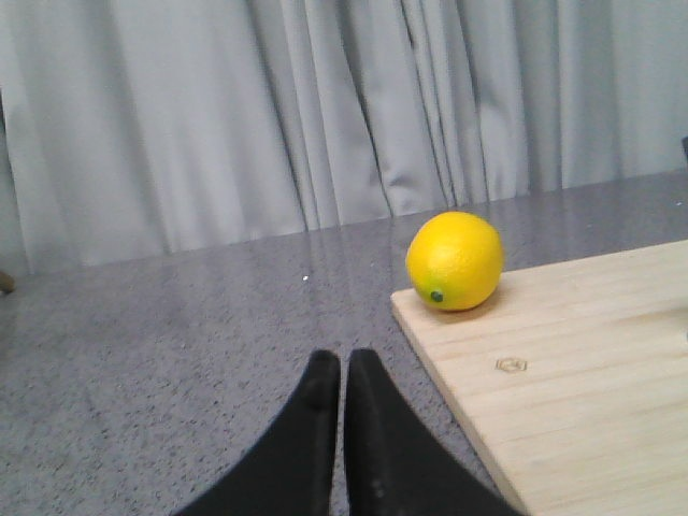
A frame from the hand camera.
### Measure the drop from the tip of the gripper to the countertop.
12.1 cm

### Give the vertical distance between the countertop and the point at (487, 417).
1.9 cm

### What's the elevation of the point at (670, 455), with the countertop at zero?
1.8 cm

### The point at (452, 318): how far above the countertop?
2.0 cm

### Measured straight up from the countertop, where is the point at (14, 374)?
0.0 cm

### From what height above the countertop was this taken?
18.4 cm

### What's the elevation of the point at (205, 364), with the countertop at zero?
0.0 cm

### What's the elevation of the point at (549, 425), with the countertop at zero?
1.9 cm

